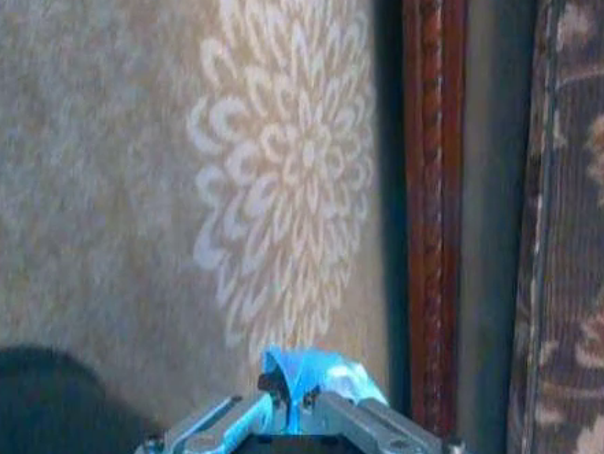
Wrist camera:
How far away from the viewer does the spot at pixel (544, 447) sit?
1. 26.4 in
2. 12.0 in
1
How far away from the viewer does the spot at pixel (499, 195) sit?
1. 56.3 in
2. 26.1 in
2
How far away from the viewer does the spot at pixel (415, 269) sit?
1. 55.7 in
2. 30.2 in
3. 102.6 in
2
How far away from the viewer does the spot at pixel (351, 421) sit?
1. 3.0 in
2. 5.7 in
2
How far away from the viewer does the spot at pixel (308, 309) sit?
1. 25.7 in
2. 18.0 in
1
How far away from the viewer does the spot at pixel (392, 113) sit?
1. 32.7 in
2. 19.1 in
1
